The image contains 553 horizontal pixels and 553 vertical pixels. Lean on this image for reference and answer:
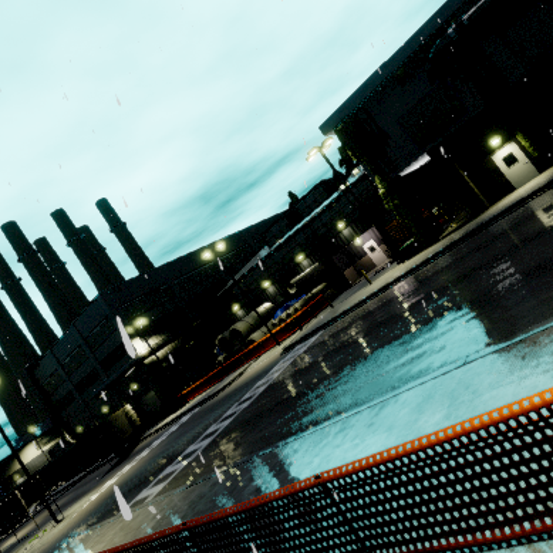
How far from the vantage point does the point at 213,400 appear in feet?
122

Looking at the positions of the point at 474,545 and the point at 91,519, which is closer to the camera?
the point at 474,545

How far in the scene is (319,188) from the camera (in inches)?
1814

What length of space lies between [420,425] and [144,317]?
49.2 m

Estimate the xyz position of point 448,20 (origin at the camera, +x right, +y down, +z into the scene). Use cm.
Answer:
(956, -1421, 2285)

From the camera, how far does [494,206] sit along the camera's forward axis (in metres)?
24.8

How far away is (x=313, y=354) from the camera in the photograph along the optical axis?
2351 centimetres

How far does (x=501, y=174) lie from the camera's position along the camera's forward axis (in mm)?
24847

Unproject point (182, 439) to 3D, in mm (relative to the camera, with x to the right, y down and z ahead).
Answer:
(-5224, 9188, 28422)

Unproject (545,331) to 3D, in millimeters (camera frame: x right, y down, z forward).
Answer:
(4359, 879, 7156)

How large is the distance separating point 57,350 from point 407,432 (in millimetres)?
61592

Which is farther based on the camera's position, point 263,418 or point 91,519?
point 91,519

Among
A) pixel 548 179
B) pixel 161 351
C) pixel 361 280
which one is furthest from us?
pixel 161 351

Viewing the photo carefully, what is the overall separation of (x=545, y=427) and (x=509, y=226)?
54.9ft

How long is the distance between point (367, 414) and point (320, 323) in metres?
22.2

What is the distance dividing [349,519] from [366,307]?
20885 millimetres

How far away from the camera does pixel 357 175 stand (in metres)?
41.9

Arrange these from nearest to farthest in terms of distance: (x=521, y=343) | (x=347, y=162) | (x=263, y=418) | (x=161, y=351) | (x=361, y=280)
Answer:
(x=521, y=343) → (x=263, y=418) → (x=361, y=280) → (x=161, y=351) → (x=347, y=162)

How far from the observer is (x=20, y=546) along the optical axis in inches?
1379

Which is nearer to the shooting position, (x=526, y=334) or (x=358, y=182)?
(x=526, y=334)

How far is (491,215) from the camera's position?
22603 millimetres

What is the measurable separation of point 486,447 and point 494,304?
7829 mm

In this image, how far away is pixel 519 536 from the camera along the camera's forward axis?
4.07 meters
